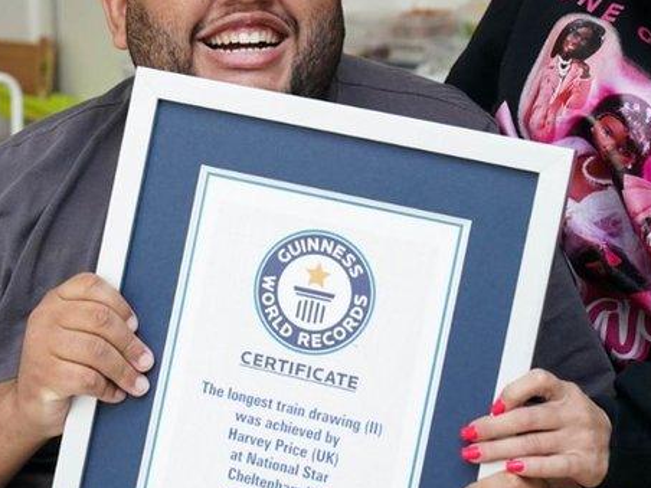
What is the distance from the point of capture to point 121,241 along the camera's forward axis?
62.7 inches

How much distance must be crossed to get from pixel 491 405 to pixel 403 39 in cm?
287

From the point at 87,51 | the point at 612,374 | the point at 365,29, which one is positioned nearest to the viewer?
the point at 612,374

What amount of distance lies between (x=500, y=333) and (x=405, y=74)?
60cm

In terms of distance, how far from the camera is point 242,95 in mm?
1574

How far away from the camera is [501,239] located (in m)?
1.53

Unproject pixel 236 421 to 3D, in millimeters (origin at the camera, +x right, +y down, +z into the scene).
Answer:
(-84, 168, 1567)

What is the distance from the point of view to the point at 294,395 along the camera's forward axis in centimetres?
156

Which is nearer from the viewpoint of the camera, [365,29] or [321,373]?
[321,373]

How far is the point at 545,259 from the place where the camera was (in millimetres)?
1526

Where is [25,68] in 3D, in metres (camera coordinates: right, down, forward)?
(-1.06, -0.62, 5.82)

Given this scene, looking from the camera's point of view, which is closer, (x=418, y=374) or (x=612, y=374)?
(x=418, y=374)

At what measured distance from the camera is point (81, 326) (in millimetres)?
1571

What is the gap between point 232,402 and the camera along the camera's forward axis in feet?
5.15

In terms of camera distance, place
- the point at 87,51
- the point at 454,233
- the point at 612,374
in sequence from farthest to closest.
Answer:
the point at 87,51
the point at 612,374
the point at 454,233

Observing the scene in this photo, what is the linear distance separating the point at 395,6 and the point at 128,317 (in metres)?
3.21

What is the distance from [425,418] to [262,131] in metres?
0.31

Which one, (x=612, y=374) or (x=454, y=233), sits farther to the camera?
(x=612, y=374)

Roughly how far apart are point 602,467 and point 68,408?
0.52 m

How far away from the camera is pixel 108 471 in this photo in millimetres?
1590

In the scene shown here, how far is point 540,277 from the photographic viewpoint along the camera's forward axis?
5.01ft

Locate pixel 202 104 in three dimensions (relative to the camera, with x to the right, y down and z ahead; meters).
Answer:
(-0.12, -0.13, 1.58)

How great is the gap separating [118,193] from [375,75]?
55 cm
